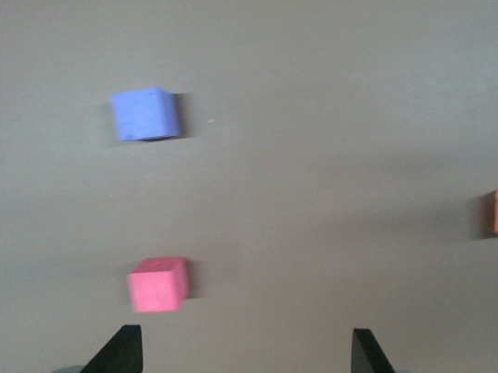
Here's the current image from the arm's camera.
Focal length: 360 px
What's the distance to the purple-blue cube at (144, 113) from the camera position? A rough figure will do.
44 centimeters.
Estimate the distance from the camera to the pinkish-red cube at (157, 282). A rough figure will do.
49 centimeters.
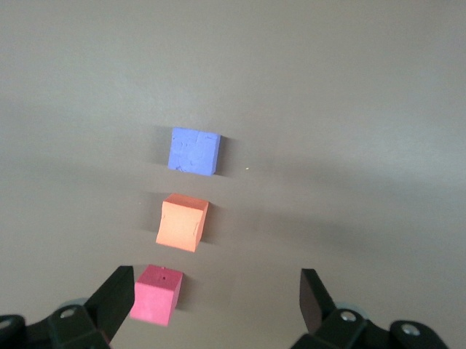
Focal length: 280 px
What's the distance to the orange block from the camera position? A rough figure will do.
39 centimeters.
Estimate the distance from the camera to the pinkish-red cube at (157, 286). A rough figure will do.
42 centimeters.
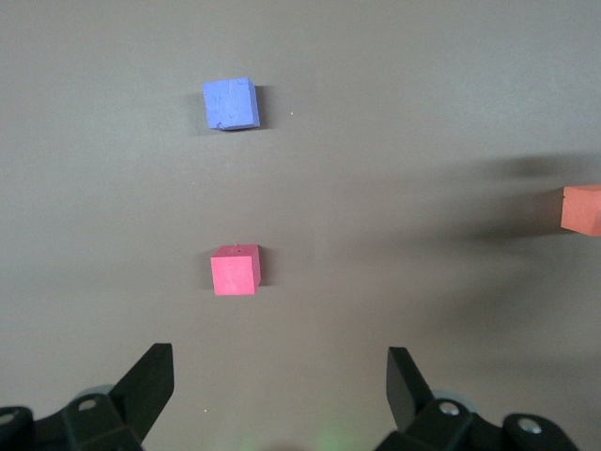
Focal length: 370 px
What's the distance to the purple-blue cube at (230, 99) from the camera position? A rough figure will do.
47 centimeters.
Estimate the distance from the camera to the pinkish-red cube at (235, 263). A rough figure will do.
52 centimeters.
